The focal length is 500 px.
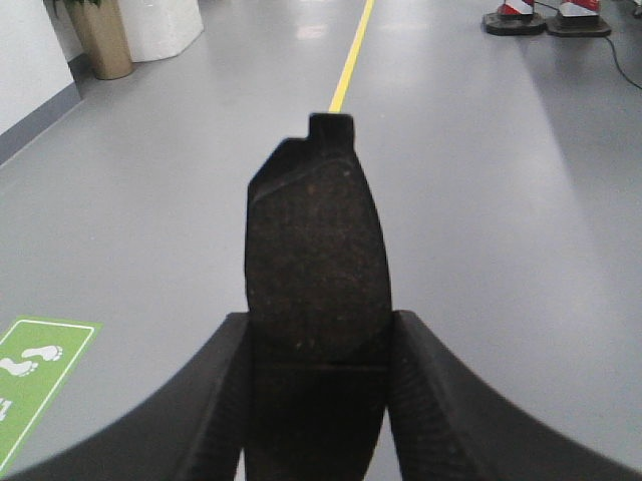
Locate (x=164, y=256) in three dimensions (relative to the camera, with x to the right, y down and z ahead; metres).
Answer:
(-0.544, 0.109, 1.715)

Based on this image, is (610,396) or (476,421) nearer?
(476,421)

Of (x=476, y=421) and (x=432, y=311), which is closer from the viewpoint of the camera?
(x=476, y=421)

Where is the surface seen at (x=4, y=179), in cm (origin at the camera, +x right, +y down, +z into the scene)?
(-142.2, -20.1, 223.5)

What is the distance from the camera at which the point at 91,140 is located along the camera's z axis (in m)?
2.463

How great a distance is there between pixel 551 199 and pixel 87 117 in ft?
7.654

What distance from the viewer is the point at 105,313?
1526 millimetres

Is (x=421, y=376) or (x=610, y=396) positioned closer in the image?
(x=421, y=376)

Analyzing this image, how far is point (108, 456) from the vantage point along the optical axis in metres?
0.070

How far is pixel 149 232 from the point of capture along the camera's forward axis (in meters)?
1.824

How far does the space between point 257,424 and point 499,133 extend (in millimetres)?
2326

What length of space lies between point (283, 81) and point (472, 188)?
1435 millimetres

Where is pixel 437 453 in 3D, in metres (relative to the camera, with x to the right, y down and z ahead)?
(0.020, 0.039, 0.085)

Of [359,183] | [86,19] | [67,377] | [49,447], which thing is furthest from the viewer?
[86,19]

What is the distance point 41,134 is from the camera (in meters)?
2.571

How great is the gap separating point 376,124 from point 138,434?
7.846 ft

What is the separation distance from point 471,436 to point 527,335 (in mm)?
1418

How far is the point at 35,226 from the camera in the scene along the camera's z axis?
1.918 metres

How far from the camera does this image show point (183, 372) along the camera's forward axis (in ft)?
0.330

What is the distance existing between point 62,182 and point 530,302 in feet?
6.292

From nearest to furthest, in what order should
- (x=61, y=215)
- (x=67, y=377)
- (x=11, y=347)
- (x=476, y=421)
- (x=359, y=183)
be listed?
1. (x=476, y=421)
2. (x=359, y=183)
3. (x=67, y=377)
4. (x=11, y=347)
5. (x=61, y=215)

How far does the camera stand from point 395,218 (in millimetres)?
1797

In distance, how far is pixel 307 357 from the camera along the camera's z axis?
0.123 metres
